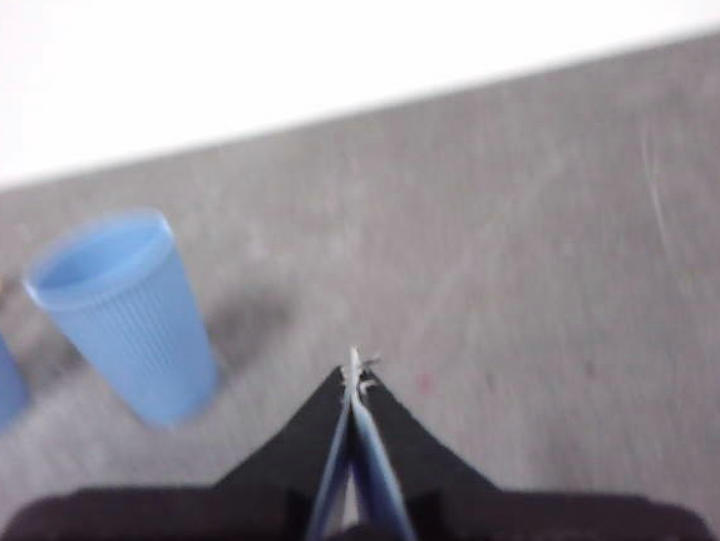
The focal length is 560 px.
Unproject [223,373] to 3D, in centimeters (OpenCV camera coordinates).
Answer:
(-9.0, 6.8, 37.4)

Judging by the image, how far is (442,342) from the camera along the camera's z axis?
34.8 cm

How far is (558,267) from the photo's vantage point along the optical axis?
0.38 meters

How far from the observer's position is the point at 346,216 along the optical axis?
512mm

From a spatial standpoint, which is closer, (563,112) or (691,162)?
(691,162)

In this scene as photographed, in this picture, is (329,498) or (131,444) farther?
(131,444)

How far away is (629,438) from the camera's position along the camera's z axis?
0.868 feet

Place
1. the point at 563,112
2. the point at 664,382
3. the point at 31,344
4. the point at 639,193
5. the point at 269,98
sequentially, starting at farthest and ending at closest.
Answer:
the point at 269,98, the point at 563,112, the point at 31,344, the point at 639,193, the point at 664,382

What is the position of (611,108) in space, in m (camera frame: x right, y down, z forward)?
(0.246, -0.158, 0.559)

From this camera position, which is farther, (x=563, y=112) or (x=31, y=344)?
(x=563, y=112)

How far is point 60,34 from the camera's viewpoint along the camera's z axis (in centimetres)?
71.6

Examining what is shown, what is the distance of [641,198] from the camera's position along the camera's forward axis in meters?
0.42

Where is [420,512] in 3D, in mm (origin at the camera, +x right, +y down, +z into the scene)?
(7, 29, 67)

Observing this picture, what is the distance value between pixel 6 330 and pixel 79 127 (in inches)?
15.83

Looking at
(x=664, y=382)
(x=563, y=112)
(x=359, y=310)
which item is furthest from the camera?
(x=563, y=112)

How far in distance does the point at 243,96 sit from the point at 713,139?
0.54 m

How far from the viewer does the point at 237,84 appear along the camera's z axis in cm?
74.2

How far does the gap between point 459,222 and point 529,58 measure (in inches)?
13.58

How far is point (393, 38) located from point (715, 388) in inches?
21.73

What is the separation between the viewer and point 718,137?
0.46 metres

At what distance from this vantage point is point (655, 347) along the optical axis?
30.4cm

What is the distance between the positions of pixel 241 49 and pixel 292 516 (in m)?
0.73

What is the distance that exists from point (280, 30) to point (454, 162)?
0.30 metres
